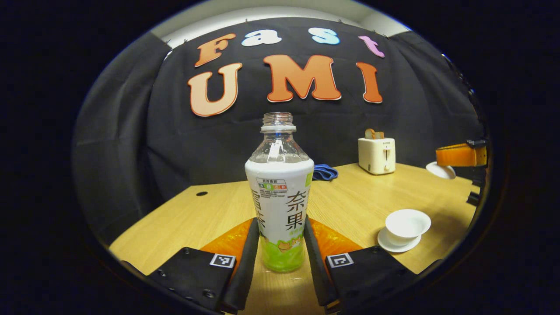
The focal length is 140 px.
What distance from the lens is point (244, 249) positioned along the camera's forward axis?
0.08 m

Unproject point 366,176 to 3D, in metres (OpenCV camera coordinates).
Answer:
(0.346, 0.071, 0.478)

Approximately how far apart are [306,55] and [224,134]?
60.5cm

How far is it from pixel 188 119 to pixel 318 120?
2.023 ft

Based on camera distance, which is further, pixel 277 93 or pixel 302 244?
pixel 277 93

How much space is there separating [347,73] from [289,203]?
2.567 feet

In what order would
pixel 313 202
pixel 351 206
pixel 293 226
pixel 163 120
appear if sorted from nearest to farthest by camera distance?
pixel 293 226 → pixel 351 206 → pixel 313 202 → pixel 163 120

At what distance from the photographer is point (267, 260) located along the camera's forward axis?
4.90 inches

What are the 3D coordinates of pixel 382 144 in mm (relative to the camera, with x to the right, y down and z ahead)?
(397, -72, 436)

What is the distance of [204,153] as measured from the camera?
592mm

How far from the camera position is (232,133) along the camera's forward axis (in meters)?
0.58

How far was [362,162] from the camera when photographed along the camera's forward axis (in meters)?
0.58

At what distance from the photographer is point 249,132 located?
1.931ft

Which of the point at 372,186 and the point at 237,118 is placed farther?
the point at 237,118

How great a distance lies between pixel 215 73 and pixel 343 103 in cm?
66.0

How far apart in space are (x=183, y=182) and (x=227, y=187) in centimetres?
29.5

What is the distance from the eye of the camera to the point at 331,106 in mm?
580

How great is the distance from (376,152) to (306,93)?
415 mm

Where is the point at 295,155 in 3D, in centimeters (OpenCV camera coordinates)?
(1.1, -0.4, 9.7)

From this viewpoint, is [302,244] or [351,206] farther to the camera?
[351,206]

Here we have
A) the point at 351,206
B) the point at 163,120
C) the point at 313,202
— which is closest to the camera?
the point at 351,206

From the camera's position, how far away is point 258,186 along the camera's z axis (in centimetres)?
9.7

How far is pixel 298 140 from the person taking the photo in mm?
614
